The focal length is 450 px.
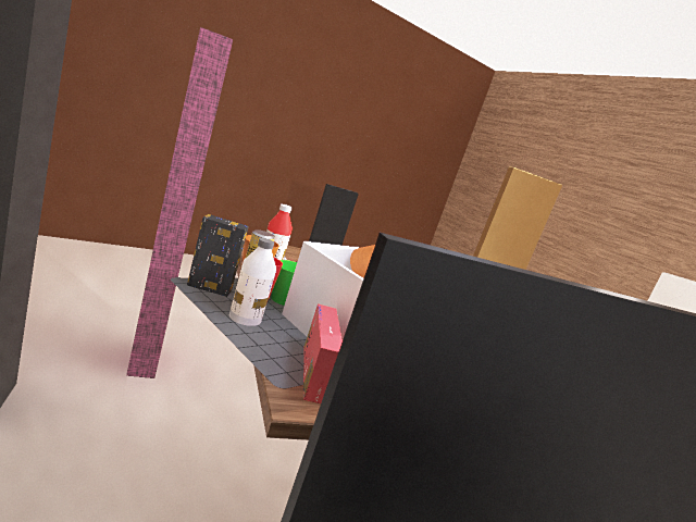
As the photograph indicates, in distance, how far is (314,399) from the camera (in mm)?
693

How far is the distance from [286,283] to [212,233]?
7.61 inches

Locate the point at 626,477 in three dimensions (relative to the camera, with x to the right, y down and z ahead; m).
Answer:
(0.375, 0.292, 0.601)

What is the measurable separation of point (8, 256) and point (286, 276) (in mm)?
1009

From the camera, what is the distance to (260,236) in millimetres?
1019

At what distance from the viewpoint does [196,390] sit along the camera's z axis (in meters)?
2.131

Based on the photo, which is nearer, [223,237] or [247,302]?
[247,302]

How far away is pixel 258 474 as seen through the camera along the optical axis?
1757 mm

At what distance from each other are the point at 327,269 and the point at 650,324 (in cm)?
53.1

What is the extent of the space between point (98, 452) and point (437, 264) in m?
1.711

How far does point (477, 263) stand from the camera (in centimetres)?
41.4

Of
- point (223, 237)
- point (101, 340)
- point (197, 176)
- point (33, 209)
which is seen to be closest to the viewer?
point (223, 237)

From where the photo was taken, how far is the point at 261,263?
33.28 inches

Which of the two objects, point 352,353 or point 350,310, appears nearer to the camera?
point 352,353

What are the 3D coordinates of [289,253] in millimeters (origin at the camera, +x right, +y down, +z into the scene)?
(-188, -23, 1448)

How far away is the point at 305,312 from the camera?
0.916 meters

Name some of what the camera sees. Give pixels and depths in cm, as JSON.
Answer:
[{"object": "box", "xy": [320, 352], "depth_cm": 67.1}, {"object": "bottle", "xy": [253, 285], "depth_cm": 84.9}]

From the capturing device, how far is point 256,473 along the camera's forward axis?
1.759 m
